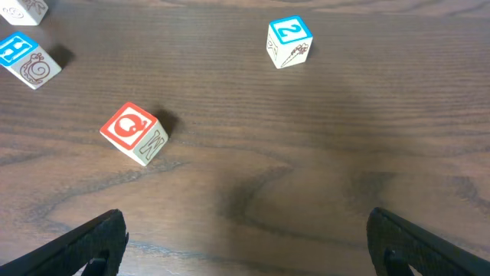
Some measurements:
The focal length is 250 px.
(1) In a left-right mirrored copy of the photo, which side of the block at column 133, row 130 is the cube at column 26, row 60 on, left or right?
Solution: right
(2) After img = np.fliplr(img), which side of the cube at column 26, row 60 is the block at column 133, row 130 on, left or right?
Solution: left
